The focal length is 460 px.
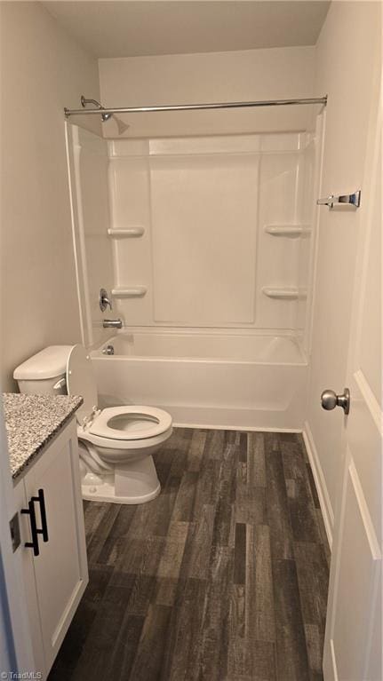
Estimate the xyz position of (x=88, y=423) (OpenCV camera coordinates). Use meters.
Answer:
(-0.52, 0.41, 2.32)

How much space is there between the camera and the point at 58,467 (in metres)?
1.41

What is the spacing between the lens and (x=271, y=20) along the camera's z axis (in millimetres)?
2596

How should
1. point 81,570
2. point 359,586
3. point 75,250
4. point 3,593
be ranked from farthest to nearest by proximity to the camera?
point 75,250, point 81,570, point 359,586, point 3,593

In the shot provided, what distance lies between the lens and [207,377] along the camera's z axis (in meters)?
3.04

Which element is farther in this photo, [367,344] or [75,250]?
[75,250]

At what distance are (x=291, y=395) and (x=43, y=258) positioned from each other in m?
1.73

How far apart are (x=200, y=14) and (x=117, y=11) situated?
17.3 inches

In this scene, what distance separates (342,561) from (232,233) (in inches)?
106

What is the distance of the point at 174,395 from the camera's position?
313cm

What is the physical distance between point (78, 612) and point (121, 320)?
2.37 m

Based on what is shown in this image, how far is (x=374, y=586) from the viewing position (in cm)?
90

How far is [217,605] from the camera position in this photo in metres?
1.73

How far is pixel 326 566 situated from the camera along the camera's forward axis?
1.90 meters

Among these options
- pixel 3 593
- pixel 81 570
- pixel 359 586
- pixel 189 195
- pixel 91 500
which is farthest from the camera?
pixel 189 195

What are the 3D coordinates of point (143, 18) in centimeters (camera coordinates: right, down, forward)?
(-26, -176, 253)

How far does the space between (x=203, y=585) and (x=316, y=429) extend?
1120mm

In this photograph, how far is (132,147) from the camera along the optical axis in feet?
11.3

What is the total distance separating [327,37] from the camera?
253 cm

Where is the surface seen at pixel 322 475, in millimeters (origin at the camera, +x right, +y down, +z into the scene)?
(668, 691, 2369)

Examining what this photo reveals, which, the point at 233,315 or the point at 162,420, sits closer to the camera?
the point at 162,420

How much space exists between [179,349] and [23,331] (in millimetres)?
1679

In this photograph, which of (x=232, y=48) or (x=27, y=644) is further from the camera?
(x=232, y=48)
